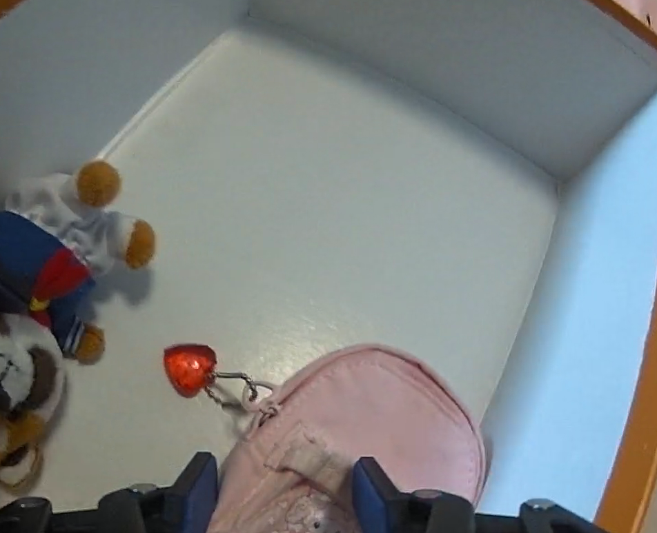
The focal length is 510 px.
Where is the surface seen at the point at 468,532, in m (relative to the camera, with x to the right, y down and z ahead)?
(0.025, 0.044, 0.078)

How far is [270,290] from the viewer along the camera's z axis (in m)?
0.22

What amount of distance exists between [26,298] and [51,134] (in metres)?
0.08

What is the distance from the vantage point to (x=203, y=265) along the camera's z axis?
220mm

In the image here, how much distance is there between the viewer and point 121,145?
23.6 centimetres

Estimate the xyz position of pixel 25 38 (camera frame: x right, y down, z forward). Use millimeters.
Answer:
(-98, -81, 141)

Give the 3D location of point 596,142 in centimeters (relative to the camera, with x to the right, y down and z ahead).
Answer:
(14.1, -7.0, 24.4)

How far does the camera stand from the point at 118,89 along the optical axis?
215mm

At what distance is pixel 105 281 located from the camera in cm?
20.4

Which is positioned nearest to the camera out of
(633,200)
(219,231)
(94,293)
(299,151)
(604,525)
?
(604,525)

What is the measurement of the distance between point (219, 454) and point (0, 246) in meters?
0.11

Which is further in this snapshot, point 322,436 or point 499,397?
point 499,397

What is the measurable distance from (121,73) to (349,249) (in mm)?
132

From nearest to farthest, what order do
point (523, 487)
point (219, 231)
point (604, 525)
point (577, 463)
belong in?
point (604, 525) < point (577, 463) < point (523, 487) < point (219, 231)

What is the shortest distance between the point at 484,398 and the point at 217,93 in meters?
0.20

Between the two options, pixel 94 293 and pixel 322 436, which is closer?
pixel 322 436

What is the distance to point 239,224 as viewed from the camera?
0.23 m

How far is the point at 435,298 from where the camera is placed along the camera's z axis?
23.6 centimetres

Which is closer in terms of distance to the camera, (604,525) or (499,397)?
(604,525)

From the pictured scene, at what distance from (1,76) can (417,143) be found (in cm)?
20.1

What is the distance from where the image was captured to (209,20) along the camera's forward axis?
0.834ft

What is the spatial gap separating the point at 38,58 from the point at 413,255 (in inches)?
7.11

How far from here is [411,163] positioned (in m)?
0.26
